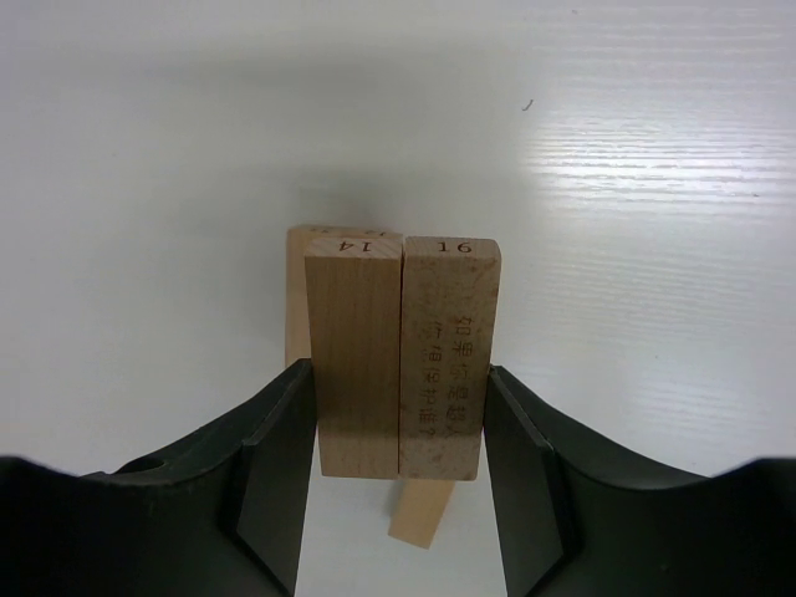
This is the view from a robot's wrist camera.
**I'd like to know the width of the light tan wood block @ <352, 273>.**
24 millimeters.

